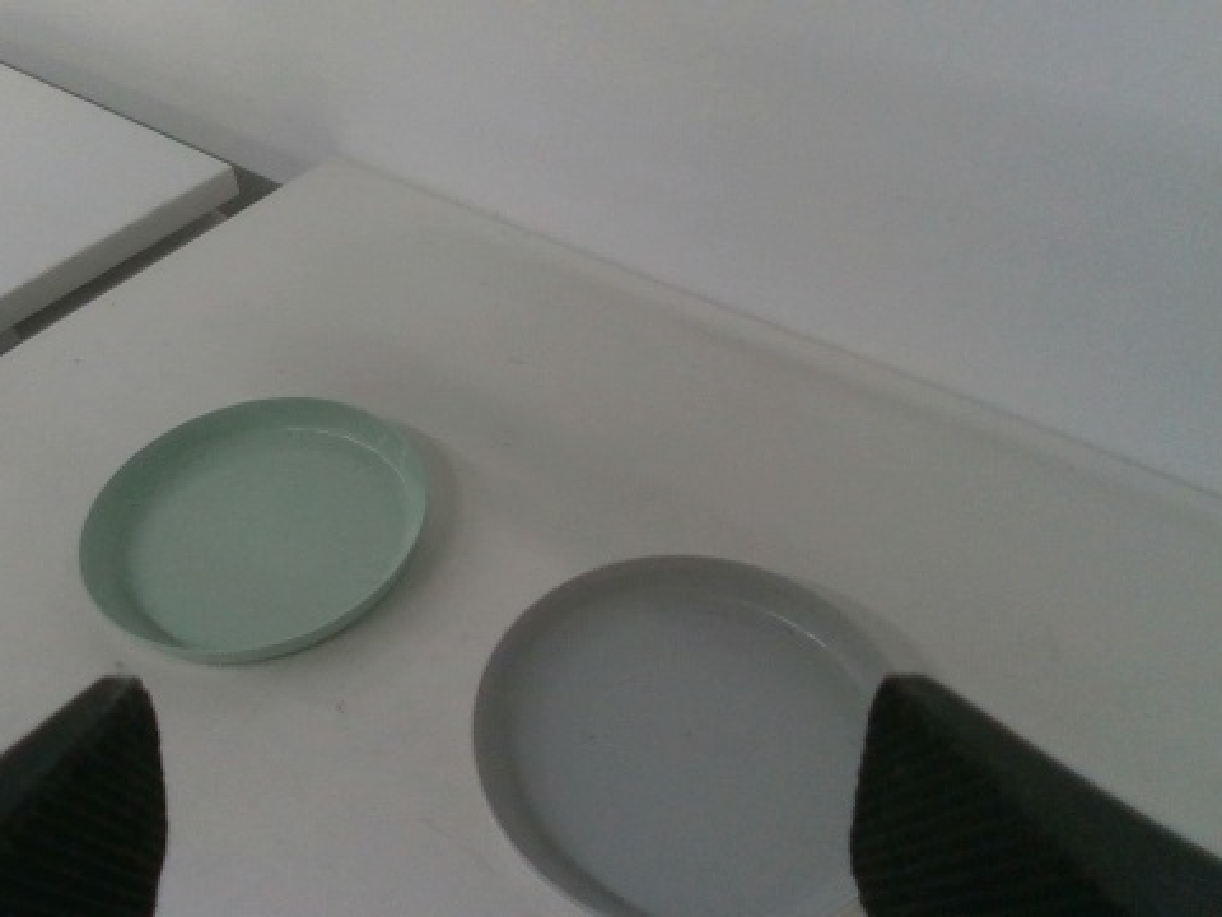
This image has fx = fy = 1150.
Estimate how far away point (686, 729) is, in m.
0.513
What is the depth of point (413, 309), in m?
0.747
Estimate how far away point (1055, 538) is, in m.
0.564
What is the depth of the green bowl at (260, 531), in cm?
59.9
